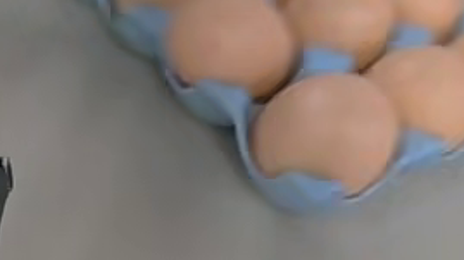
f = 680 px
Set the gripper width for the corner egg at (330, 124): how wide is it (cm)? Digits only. 4.5
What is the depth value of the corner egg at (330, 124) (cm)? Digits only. 21.5
